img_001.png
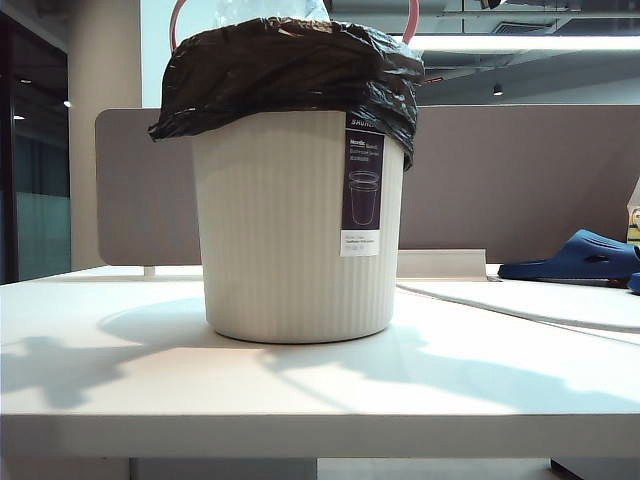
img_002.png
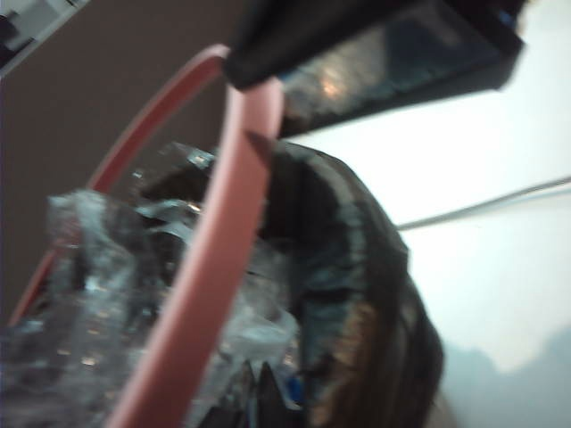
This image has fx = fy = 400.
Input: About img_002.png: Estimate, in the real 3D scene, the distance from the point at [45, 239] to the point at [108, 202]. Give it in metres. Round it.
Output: 0.50
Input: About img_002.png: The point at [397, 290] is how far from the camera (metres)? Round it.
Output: 0.16
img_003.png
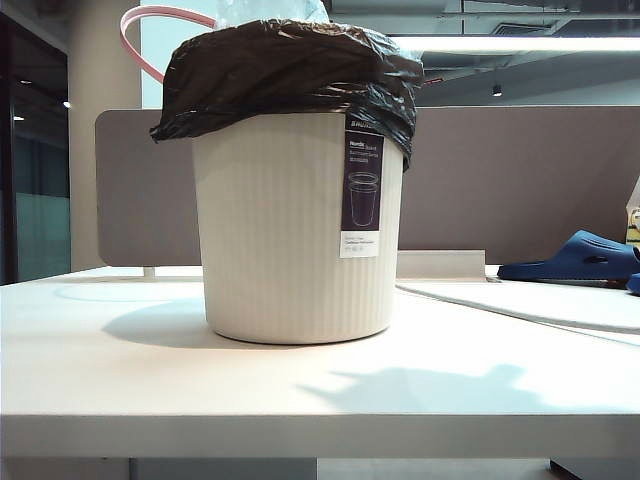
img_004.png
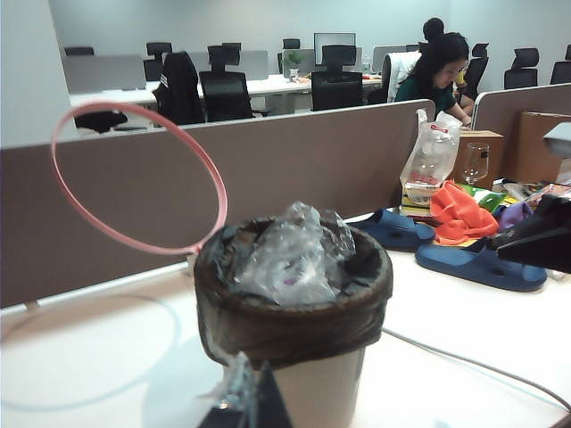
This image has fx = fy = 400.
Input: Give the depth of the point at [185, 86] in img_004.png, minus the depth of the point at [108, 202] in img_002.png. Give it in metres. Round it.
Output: 2.90
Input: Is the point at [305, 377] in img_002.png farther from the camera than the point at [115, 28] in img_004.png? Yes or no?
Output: No.
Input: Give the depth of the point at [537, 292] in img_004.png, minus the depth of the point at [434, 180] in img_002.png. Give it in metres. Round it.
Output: 0.38
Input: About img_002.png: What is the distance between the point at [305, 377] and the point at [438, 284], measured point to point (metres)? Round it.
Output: 0.32
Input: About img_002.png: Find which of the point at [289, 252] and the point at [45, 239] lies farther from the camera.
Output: point at [45, 239]
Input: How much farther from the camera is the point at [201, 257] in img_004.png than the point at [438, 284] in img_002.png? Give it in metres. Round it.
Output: 0.09
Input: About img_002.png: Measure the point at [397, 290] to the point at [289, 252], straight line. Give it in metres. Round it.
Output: 0.09
